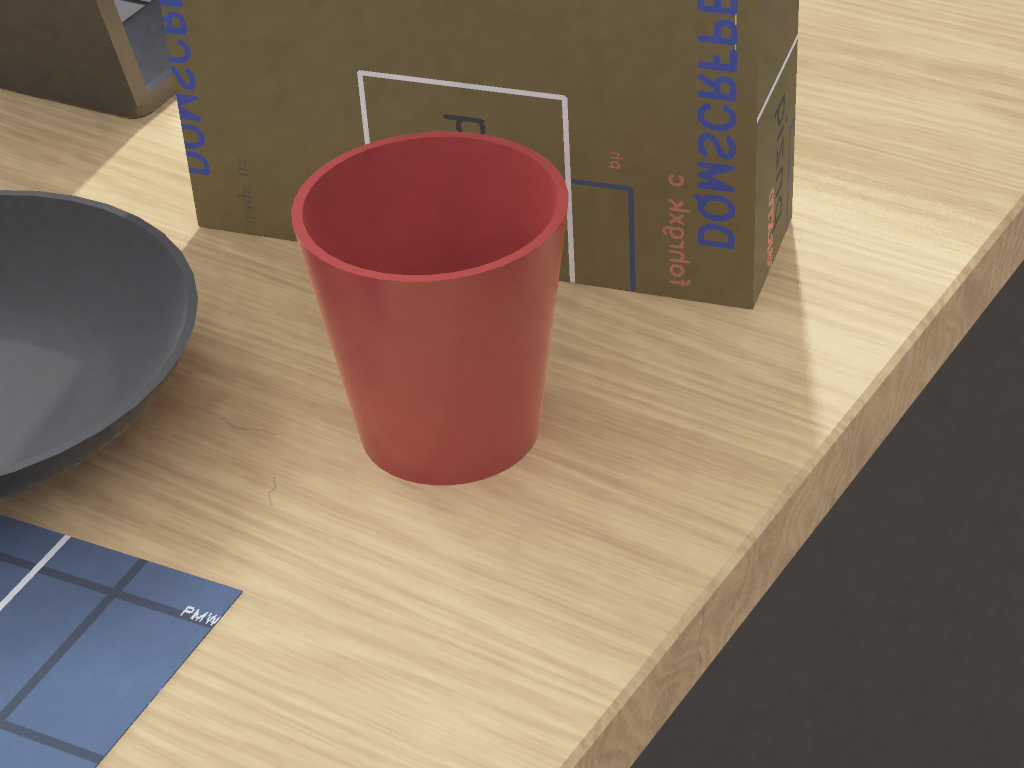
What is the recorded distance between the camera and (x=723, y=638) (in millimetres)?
590

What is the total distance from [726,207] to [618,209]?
0.035 meters

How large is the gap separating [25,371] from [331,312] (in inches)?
5.10

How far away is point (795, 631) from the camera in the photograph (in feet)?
4.217

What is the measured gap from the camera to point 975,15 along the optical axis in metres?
0.820

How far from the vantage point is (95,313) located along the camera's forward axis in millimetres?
672

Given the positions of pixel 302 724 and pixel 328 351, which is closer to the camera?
pixel 302 724

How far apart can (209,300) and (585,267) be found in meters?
0.124

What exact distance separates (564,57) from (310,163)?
0.338 feet

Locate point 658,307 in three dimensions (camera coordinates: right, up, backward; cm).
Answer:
(4.7, 2.4, -67.7)

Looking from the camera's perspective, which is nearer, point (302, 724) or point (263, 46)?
point (302, 724)

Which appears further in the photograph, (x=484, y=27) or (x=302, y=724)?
(x=484, y=27)

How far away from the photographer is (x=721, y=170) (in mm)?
644

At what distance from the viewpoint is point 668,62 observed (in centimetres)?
62.8

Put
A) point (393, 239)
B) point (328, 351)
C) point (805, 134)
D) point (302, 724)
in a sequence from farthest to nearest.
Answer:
point (805, 134), point (328, 351), point (393, 239), point (302, 724)

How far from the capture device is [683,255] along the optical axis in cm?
66.8

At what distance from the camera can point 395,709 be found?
0.542 m

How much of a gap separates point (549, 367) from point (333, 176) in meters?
0.097

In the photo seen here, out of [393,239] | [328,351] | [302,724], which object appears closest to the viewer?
[302,724]

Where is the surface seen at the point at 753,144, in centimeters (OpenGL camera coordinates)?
(7.2, 7.2, -63.5)

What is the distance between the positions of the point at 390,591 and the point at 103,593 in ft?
0.260

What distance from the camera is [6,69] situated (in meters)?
0.801

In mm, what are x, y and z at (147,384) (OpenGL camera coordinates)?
(-104, 0, -601)
